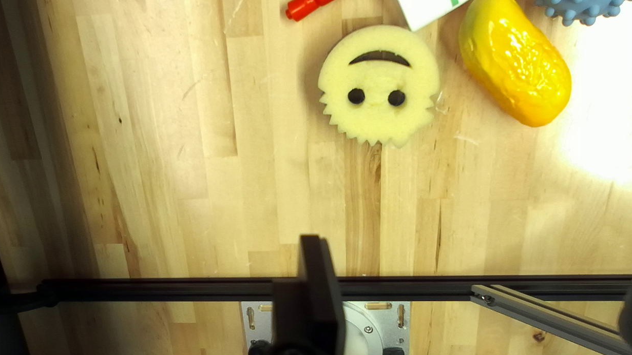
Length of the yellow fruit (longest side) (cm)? 11.4 cm.
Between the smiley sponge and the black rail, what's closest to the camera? The smiley sponge.
